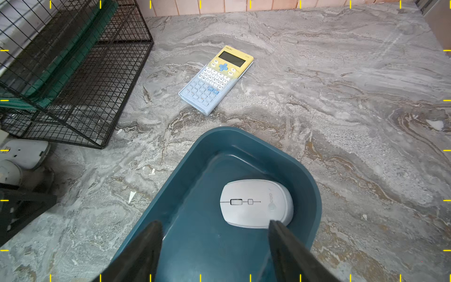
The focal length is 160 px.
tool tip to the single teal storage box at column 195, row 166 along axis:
5.2in
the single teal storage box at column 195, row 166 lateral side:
left
